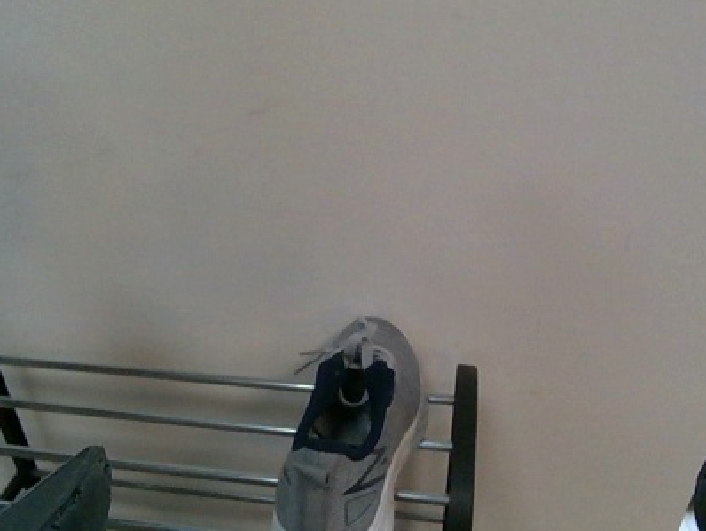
> how far ahead along the gripper direction is the sneaker at <348, 466>
Report lengths in centimeters.
26 centimetres
